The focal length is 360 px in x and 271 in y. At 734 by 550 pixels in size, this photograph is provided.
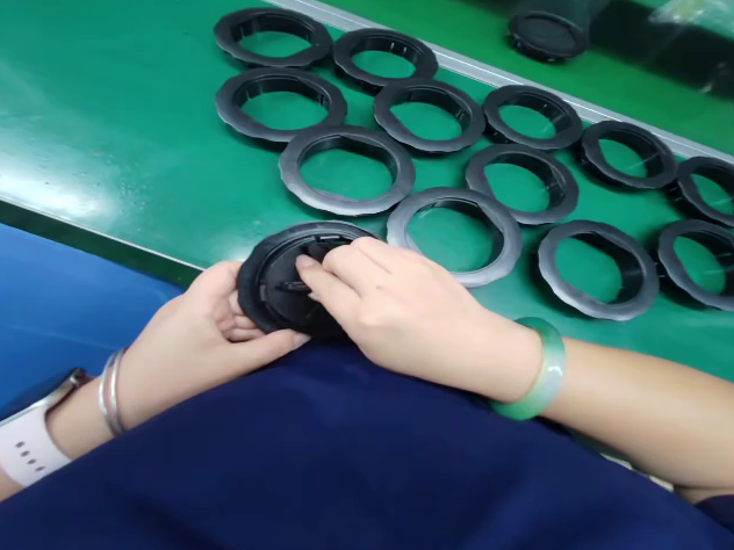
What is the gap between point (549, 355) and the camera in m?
0.225

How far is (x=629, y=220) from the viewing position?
1.234 ft

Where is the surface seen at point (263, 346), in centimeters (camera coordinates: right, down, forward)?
(-6.6, 5.8, 25.7)

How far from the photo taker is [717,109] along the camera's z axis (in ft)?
4.123

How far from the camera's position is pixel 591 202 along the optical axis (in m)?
0.375

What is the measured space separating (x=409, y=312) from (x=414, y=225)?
145 millimetres

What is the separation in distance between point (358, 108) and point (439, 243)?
0.687 ft

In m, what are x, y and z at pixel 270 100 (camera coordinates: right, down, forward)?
(-0.098, -0.231, 0.332)

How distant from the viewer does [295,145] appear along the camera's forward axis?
302 millimetres

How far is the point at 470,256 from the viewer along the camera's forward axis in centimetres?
33.6

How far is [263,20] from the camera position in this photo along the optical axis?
0.334 metres

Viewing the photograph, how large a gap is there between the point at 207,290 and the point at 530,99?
417 mm

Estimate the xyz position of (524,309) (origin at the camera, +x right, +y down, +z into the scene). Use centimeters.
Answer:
(14.3, 4.0, 33.3)

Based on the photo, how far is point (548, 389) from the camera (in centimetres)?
22.3

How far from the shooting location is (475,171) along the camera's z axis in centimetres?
32.6

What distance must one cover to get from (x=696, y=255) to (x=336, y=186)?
0.396 meters
